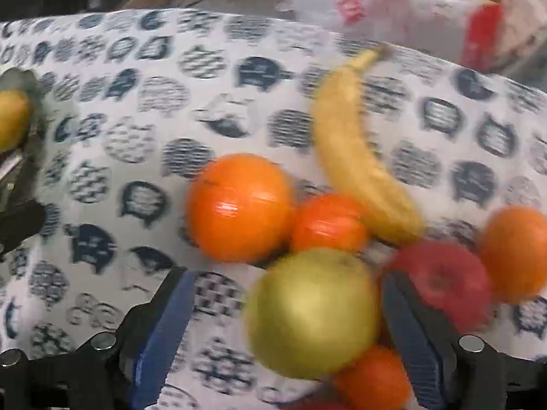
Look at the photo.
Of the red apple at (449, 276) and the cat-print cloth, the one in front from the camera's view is the red apple.
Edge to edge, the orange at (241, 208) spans 6.3 centimeters.
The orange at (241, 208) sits 18.5 centimeters from the camera.
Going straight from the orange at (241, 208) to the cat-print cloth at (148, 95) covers 14.8 centimeters.
